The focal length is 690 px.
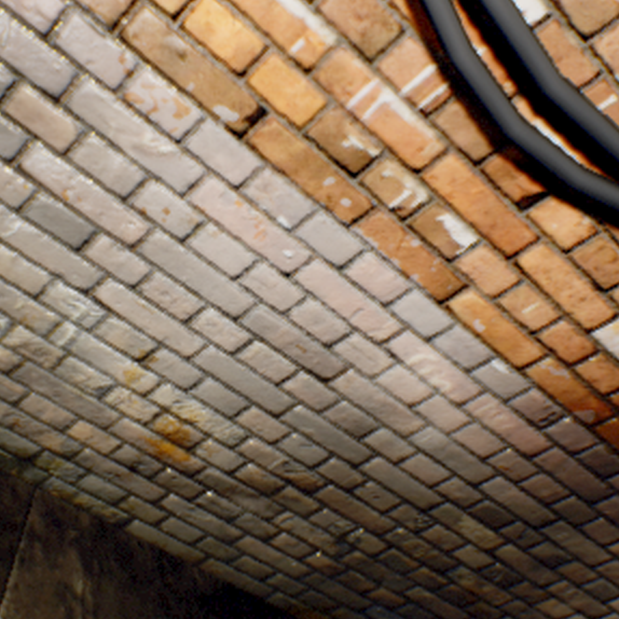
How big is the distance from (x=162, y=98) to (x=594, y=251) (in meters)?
0.97

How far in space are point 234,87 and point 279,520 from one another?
1.43m

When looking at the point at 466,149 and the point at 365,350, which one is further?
the point at 365,350

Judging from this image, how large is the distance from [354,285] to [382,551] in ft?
3.68

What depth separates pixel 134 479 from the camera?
2.05 meters

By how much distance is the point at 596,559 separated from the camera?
7.86ft

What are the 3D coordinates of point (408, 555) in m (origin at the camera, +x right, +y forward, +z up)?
(0.31, 2.36, -0.81)

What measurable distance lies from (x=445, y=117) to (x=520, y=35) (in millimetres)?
224

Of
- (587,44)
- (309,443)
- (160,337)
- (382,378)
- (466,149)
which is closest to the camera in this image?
(587,44)

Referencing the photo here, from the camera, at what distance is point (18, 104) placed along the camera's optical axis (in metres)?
1.28

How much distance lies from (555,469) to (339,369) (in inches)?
29.4

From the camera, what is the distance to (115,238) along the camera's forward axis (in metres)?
1.50

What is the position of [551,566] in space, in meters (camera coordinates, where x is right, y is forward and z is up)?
(0.78, 2.42, -0.84)

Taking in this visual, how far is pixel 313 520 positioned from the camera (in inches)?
87.2

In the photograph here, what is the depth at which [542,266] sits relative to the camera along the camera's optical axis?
1.59 meters

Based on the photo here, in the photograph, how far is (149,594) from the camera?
2156 millimetres

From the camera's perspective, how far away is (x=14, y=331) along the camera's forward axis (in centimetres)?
166

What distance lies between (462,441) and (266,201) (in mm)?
944

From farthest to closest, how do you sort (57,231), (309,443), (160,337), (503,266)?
(309,443) > (160,337) > (503,266) > (57,231)

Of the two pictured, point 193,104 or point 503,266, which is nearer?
point 193,104

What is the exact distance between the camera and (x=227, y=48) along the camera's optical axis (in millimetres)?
1237

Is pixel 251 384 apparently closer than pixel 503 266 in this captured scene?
No

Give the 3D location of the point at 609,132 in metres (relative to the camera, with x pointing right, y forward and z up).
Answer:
(0.52, 1.27, 0.31)
